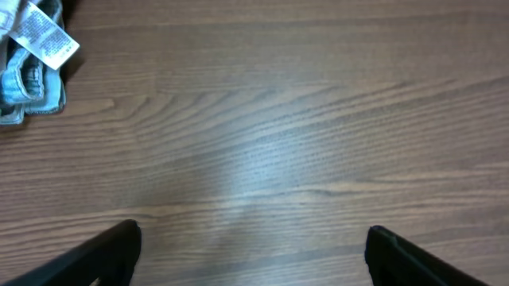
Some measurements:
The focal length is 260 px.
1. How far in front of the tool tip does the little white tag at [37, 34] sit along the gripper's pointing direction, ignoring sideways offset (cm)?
Roughly 18.5 centimeters
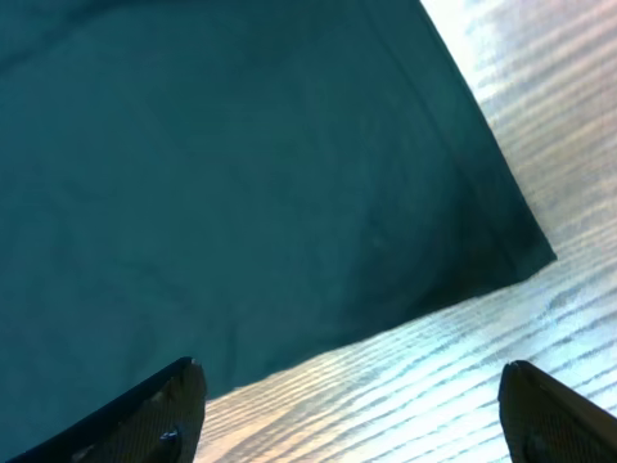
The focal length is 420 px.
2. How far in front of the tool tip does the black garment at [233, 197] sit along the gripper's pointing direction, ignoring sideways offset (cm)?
Roughly 12.9 centimeters
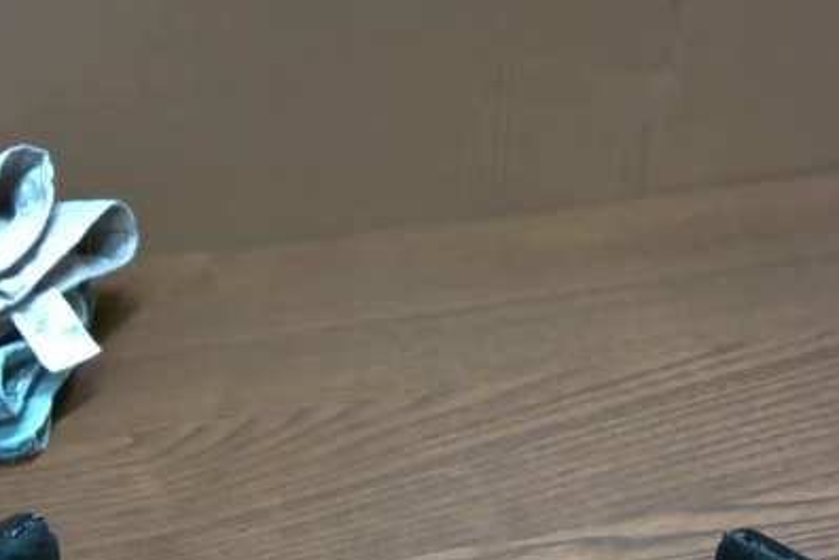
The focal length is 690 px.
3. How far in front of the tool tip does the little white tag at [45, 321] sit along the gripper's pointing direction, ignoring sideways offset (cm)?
Roughly 28.5 centimeters
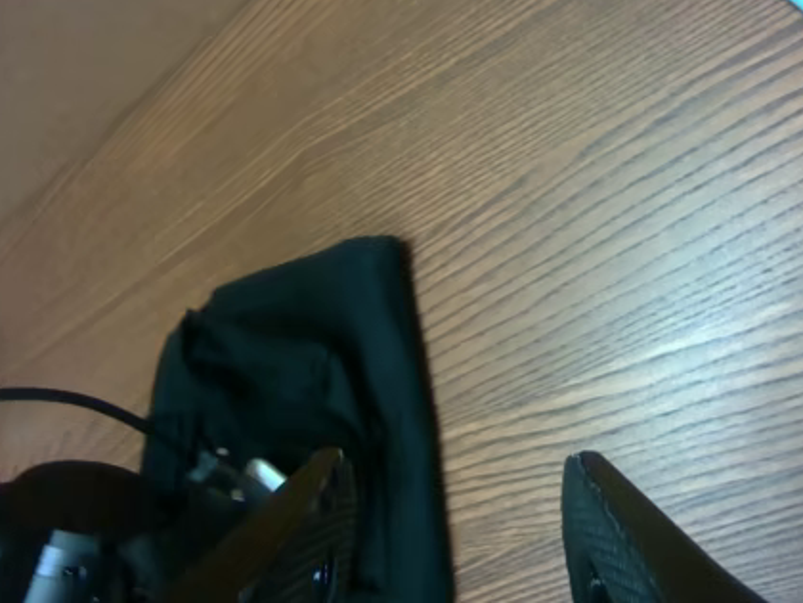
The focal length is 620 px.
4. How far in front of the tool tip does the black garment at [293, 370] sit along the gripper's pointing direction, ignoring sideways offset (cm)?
Roughly 27.5 centimeters
